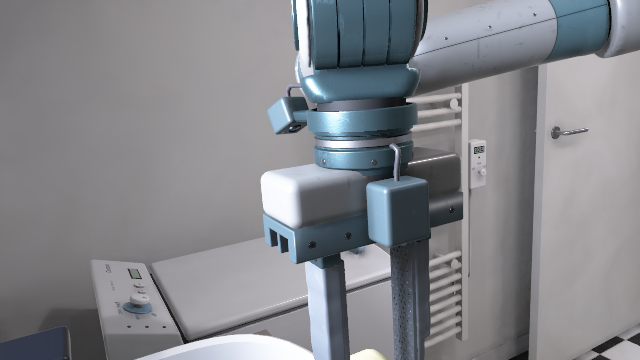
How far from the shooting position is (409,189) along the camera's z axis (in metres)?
0.266

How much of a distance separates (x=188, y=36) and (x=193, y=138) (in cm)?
26.4

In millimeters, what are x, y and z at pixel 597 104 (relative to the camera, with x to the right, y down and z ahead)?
(1085, -295, 1825)

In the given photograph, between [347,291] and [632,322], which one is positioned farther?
[632,322]

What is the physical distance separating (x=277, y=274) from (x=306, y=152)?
0.506m

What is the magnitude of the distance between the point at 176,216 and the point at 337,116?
1.085 metres

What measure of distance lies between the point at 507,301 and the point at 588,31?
170.1 centimetres

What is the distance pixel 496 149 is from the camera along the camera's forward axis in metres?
1.836

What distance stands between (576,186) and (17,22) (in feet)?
6.243

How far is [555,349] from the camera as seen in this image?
1.952 m

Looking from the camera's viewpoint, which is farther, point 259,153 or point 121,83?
point 259,153

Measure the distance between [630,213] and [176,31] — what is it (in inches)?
79.63

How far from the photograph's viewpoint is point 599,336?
210.8 centimetres

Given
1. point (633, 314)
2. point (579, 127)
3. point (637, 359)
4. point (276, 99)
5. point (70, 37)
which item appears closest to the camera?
point (70, 37)

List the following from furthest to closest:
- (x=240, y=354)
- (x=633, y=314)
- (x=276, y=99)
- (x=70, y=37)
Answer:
(x=633, y=314), (x=276, y=99), (x=70, y=37), (x=240, y=354)

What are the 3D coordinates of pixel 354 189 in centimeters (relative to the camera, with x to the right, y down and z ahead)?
(2.0, 0.6, 27.3)

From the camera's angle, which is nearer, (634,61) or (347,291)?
(347,291)

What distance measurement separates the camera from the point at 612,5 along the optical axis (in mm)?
539

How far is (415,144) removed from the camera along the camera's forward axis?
1632 millimetres

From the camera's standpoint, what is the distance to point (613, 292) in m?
2.107

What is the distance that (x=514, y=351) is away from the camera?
6.831 ft

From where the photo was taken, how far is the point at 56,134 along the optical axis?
109.8 cm

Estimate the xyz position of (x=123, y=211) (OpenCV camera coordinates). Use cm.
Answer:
(-50.4, 8.1, 119.8)
